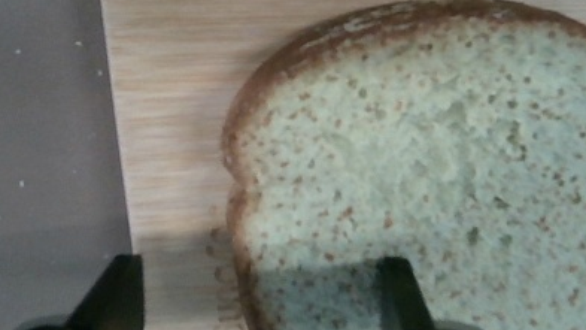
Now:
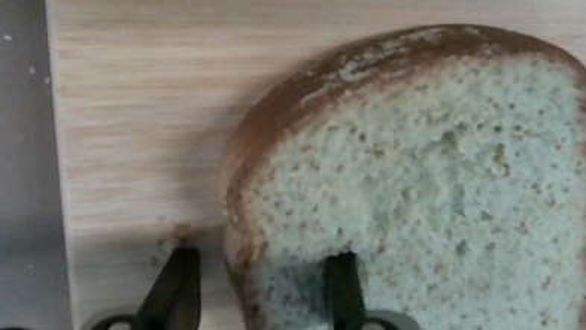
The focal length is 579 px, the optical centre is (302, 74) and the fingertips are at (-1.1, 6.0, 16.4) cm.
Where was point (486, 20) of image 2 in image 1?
out of view
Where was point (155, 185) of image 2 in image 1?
[205, 175]
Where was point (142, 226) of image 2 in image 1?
[196, 214]
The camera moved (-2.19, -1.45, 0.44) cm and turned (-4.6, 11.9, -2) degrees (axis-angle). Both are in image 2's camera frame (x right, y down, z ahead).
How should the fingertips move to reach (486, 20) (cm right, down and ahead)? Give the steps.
Same point in image 1: out of view, so can't triangulate
Depth by eye ≈ 15.2 cm
Right of the camera = (x − centre x) × depth / focal length = (486 − 302) × 15.2 / 579 = 4.8 cm
Down from the camera = (y − centre y) × depth / focal length = (20 − 74) × 15.2 / 579 = -1.4 cm
Offset = (right, down, depth) − fingertips = (4.8, -1.4, 15.2) − (-1.1, 6.0, 16.4) = (5.9, -7.4, -1.2) cm
Is that point where the fingertips would close? no
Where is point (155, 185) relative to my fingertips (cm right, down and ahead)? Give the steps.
Same point in image 1: (205, 175)
Lens distortion: small
Corrected for the turn = (205, 175) rotated by (4.6, -11.9, 2) degrees = (74, 126)
Shift in x = 74 − 155 = -81 px
Pixels from centre = 74 − 302 = -228 px
Depth = (focal length × move right − pixels from centre × move ahead) / shift = (579 × (-2.19) − (-228) × 0.44) / (-81) = (-1268.01 − (-100.32)) / (-81) = -1167.69 / (-81) = 14.4 cm
Right of the camera = (x − centre x) × depth / focal length = (155 − 302) × 14.4 / 579 = -3.7 cm
Down from the camera = (y − centre y) × depth / focal length = (185 − 74) × 14.4 / 579 = 2.8 cm
Offset = (right, down, depth) − fingertips = (-3.7, 2.8, 14.4) − (-1.1, 6.0, 16.4) = (-2.6, -3.2, -2.0) cm
Is that point where the fingertips would close? no
